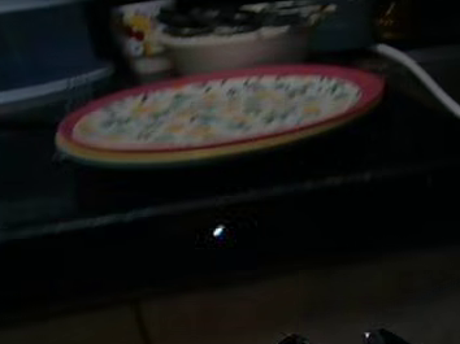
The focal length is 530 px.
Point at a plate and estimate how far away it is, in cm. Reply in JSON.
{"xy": [215, 108], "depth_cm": 37.4}
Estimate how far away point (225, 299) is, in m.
0.30
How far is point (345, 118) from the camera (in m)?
0.28
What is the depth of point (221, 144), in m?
0.26
